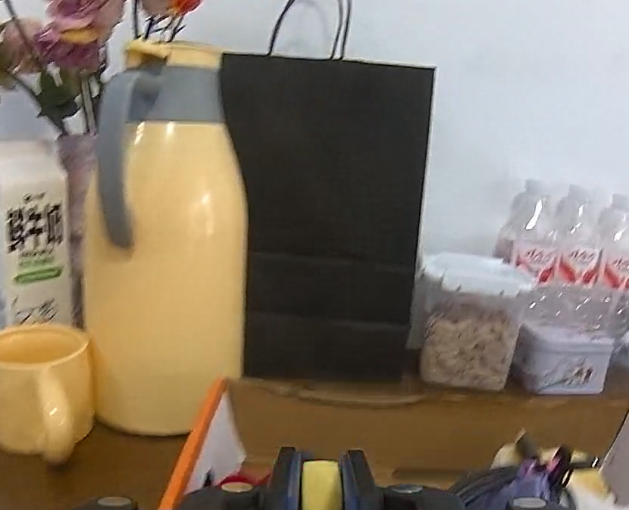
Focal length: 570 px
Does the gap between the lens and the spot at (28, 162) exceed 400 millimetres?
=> Yes.
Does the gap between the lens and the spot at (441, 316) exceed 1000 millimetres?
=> No.
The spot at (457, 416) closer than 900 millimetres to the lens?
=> Yes.
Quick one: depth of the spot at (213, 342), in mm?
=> 447 millimetres.
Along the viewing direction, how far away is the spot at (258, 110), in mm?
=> 550 millimetres.
